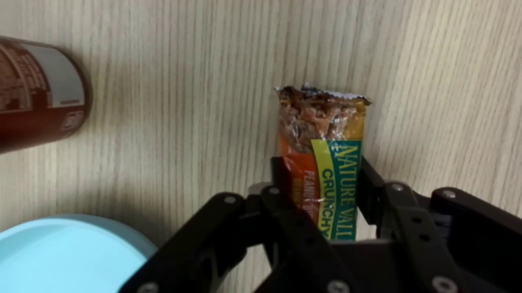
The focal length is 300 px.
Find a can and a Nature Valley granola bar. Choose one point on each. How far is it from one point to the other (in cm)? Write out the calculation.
Can: at (41, 93), depth: about 13.7 cm
Nature Valley granola bar: at (322, 162), depth: about 14.6 cm
Offset in the image plane: about 13.5 cm
Depth offset = 14.6 - 13.7 = 0.9 cm
Straight-line distance = sqrt(offset in the image plane^2 + depth offset^2) = sqrt(13.5^2 + 0.9^2) = 13.5 cm
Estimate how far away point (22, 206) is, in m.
0.194
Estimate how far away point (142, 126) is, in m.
0.178
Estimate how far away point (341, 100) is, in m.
0.143
